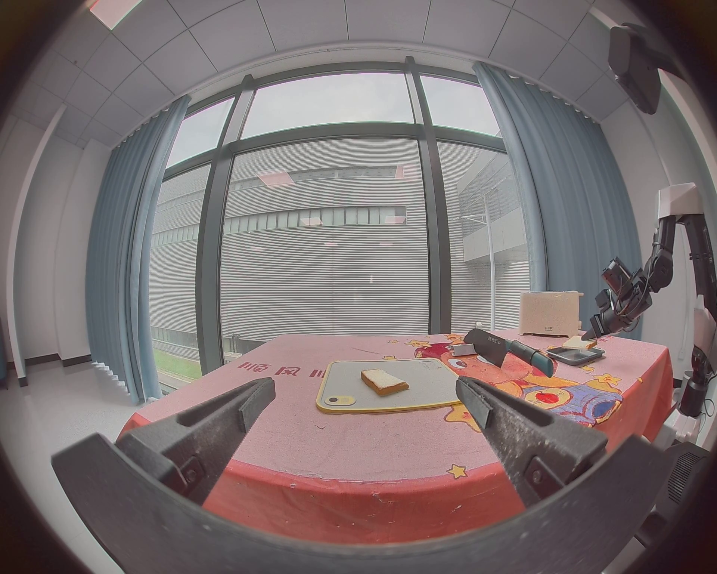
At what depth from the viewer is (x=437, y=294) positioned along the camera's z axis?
1017mm

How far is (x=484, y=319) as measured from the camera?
1.032 metres

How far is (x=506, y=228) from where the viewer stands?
1028 millimetres

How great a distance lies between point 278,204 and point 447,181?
1.069m

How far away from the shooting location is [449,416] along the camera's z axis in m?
0.224

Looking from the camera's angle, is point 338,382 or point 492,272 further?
point 492,272

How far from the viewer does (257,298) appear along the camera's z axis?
3.793 ft

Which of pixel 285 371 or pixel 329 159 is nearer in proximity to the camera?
pixel 285 371

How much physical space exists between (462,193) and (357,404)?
1265 millimetres

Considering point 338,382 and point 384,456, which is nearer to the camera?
point 384,456

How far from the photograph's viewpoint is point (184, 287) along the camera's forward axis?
3.805ft

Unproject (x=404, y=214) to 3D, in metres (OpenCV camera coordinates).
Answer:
(0.271, -0.424, 1.101)

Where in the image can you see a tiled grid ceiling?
(299, 30)

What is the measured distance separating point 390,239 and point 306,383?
935 millimetres

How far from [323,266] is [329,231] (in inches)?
8.31

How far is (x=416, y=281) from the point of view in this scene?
43.03 inches

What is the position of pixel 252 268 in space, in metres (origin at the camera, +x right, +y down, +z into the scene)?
(-0.676, -0.117, 1.161)

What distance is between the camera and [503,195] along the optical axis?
1032 millimetres
